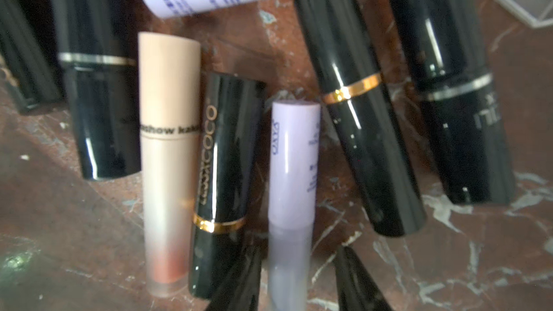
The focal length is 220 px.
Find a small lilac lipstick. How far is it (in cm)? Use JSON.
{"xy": [293, 162], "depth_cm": 7.4}
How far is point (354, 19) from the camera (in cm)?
6.3
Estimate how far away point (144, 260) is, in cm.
10.5
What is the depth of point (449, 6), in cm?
6.0
